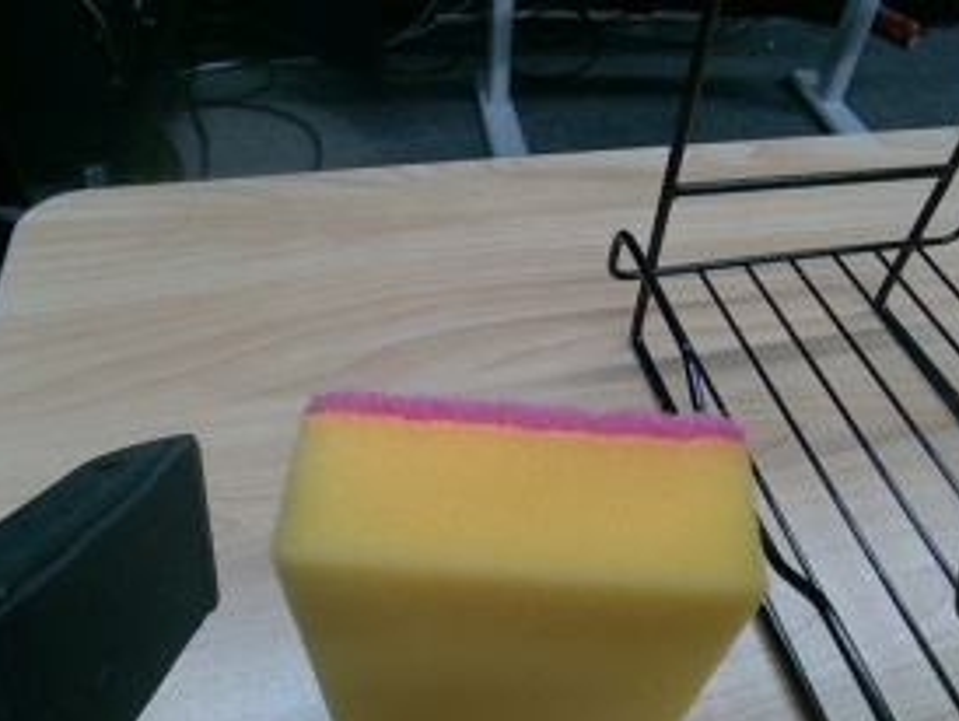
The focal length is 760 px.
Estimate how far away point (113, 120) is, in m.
1.260
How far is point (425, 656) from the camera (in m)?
0.122
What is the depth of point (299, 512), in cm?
10.5
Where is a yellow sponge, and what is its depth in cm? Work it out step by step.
Pixel: (519, 593)
Edges: (283, 584), (758, 603)
Apparent size = √((758 - 283)² + (603 - 584)²) = 475 px
Actual size ≈ 6.6 cm
Depth = focal length × actual size / apparent size = 760 × 6.6 / 475 = 10.6 cm
